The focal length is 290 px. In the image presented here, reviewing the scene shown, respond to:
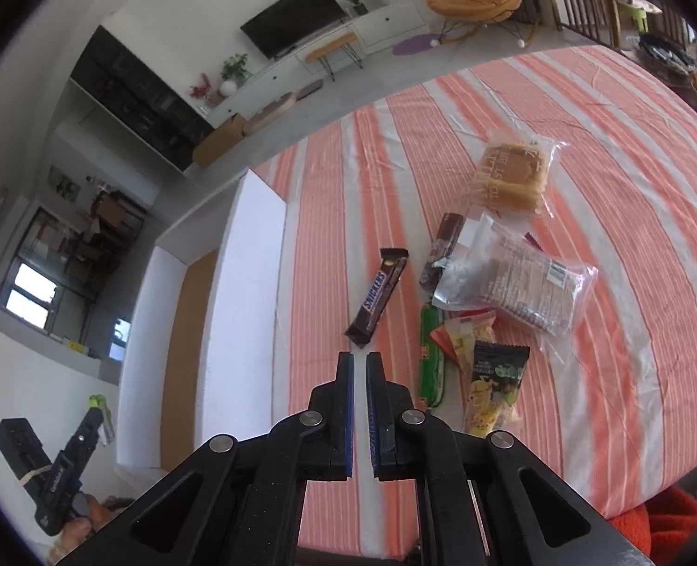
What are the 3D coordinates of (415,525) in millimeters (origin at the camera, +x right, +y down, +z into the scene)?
(57, 210, 179)

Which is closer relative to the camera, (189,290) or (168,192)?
(189,290)

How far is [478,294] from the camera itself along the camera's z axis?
0.205 m

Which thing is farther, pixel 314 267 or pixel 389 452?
pixel 314 267

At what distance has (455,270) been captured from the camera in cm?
21.9

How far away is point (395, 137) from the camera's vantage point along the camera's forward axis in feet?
1.369

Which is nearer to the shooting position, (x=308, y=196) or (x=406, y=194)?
(x=406, y=194)

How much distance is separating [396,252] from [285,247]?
0.631ft

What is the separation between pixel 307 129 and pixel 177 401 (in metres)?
1.887

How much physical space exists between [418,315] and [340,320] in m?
0.089

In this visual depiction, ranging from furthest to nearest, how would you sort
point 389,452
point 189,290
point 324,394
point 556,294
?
point 189,290 → point 556,294 → point 324,394 → point 389,452

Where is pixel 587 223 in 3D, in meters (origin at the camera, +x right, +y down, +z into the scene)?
(0.241, -0.061, 0.213)

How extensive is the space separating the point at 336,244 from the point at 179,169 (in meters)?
3.519

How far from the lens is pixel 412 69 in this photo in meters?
1.534

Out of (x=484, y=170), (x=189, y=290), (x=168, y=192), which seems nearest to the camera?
(x=484, y=170)

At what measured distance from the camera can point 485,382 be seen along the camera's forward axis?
17.8 cm

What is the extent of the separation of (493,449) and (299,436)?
52 millimetres

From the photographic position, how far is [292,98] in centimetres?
218.2

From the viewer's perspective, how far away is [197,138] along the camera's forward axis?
8.573ft

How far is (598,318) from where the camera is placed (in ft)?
0.583

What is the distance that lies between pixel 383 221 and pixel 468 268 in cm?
15.8

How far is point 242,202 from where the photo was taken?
1.206ft

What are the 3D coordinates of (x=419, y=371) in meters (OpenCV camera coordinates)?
(0.061, 0.076, 0.235)
